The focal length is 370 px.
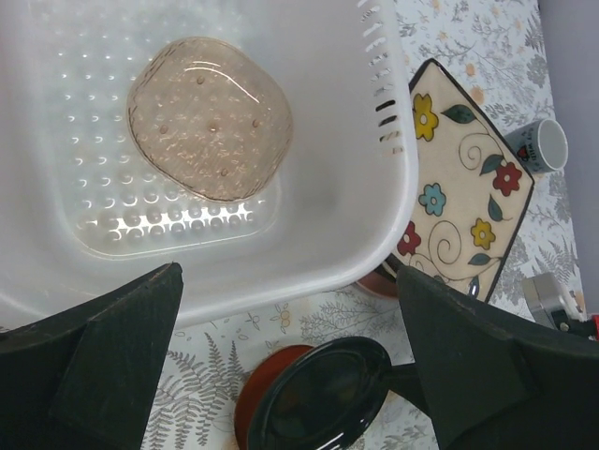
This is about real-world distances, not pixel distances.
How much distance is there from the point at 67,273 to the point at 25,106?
5.33 inches

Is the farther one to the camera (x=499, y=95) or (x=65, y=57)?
(x=499, y=95)

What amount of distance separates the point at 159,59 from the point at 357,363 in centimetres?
33.1

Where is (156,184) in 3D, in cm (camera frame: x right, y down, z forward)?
(-12.0, -3.9, 32.5)

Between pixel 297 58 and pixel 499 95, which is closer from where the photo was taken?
pixel 297 58

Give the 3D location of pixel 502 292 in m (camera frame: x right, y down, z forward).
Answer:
(0.307, 0.093, 0.533)

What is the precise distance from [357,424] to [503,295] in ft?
1.031

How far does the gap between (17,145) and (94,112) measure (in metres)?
0.063

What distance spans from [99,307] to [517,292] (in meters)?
0.601

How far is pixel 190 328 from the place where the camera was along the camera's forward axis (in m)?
0.331

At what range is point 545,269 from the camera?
58.5 centimetres

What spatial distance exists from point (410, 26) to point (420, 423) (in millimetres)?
511

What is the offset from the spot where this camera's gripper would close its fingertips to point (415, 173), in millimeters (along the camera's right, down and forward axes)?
(91, -58, 118)

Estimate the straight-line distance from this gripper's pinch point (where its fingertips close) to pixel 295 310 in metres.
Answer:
0.240

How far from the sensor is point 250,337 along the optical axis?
35.6cm

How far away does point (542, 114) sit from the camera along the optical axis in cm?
61.6

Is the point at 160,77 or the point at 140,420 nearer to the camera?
the point at 140,420

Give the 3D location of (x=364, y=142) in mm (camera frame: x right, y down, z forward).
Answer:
(57, -68, 291)

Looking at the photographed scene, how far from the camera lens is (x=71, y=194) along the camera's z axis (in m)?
0.297

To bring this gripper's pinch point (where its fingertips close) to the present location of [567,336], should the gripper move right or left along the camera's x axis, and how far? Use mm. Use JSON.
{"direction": "right", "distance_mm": 61}

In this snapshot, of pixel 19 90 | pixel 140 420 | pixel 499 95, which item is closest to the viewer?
pixel 140 420

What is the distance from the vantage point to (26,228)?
0.272 metres

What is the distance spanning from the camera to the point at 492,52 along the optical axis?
56.8cm

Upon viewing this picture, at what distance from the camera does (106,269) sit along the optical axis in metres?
0.304

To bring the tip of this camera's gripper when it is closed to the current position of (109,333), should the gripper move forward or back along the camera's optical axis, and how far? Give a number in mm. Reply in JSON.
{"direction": "back", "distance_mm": 58}

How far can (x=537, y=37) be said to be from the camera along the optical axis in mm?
628

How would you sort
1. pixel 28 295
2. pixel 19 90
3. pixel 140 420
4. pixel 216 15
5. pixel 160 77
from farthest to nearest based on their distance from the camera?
1. pixel 216 15
2. pixel 160 77
3. pixel 19 90
4. pixel 28 295
5. pixel 140 420
